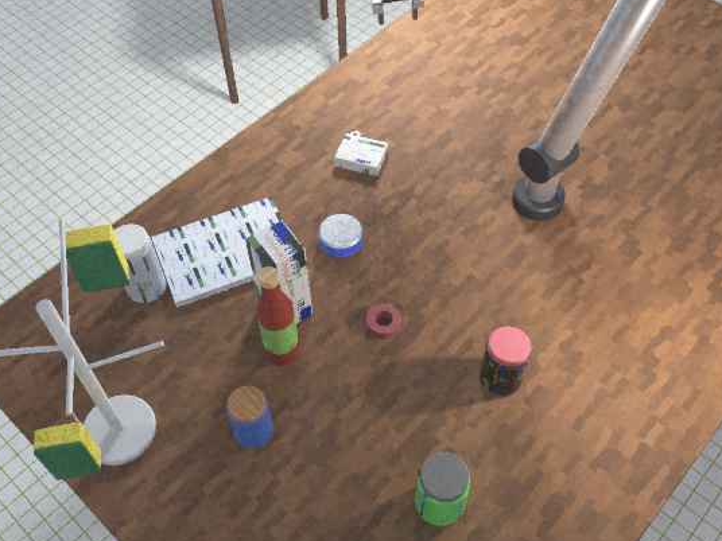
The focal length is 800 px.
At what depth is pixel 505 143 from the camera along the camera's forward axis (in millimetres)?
1686

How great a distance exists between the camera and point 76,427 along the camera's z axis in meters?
1.08

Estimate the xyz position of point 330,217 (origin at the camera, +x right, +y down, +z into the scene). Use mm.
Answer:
(-58, -102, 1530)

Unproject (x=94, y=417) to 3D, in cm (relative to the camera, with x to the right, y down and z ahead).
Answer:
(-43.9, 24.3, 131.5)

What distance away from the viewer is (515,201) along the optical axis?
5.128 ft

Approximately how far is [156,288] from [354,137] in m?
0.52

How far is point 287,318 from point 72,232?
13.87 inches

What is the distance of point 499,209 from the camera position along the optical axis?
62.24 inches

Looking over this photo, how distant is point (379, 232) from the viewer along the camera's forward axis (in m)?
1.55

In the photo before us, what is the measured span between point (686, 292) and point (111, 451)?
1038mm

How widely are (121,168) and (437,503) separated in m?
1.76

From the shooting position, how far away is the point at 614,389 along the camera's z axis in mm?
1347

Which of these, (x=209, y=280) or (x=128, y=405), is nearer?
(x=128, y=405)

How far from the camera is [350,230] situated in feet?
4.95

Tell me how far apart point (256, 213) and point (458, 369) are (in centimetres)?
50.4

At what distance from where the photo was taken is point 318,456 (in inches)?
50.59

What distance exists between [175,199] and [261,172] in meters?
0.18

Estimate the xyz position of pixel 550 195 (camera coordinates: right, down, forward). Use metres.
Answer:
(0.363, -0.143, 1.534)

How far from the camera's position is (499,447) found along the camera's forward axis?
1290 millimetres

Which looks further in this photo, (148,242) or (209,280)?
(209,280)
